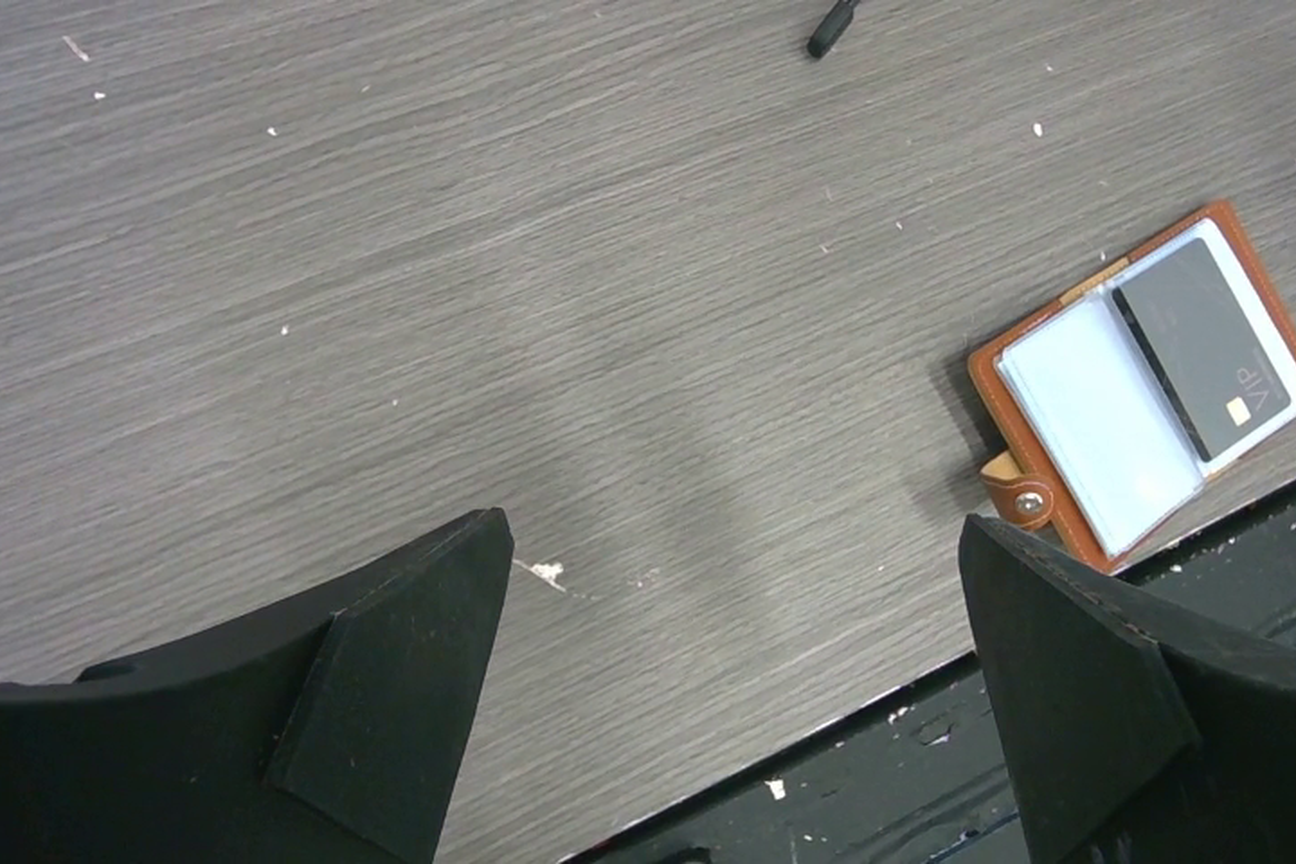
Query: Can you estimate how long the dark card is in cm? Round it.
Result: Based on the photo, the length of the dark card is estimated at 8 cm.
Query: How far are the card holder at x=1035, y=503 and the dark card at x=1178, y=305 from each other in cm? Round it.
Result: Between the card holder at x=1035, y=503 and the dark card at x=1178, y=305, the distance is 12 cm.
